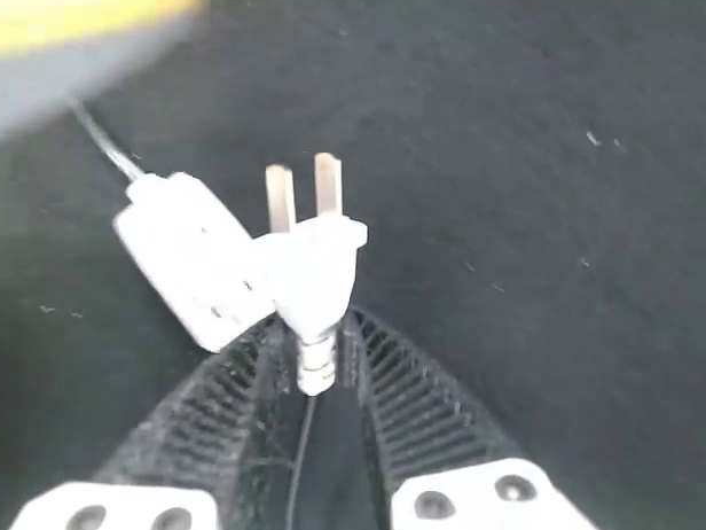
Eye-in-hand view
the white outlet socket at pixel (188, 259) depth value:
6.1in
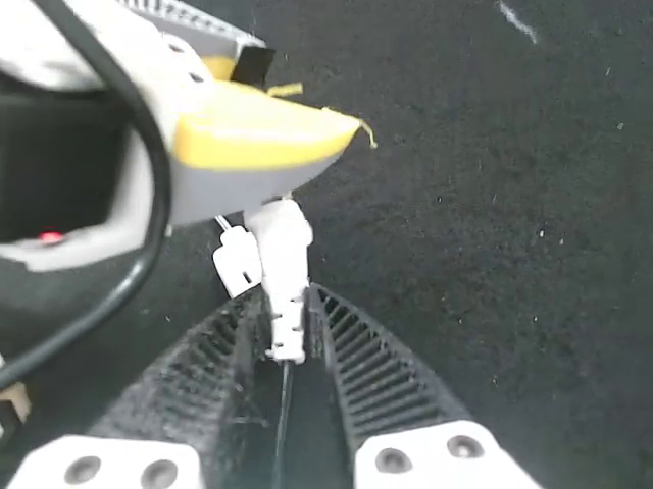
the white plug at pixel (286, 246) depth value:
4.8in
